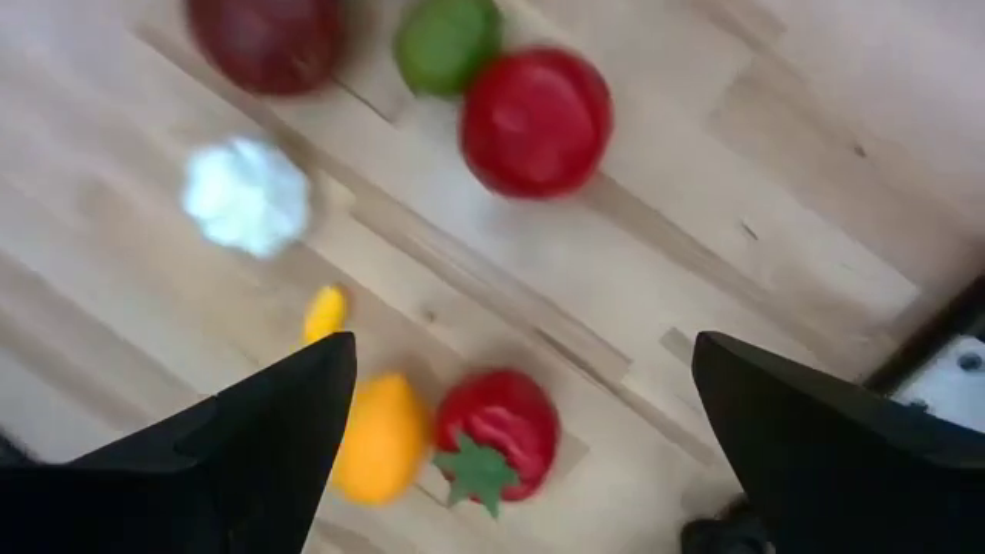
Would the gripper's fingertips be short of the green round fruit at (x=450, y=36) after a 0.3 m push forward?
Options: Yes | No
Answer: No
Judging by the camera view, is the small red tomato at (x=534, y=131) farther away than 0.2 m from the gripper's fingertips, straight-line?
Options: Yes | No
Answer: No
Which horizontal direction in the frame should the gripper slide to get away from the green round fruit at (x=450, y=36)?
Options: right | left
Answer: right
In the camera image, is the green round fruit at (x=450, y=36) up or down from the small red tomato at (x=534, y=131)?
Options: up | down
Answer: up
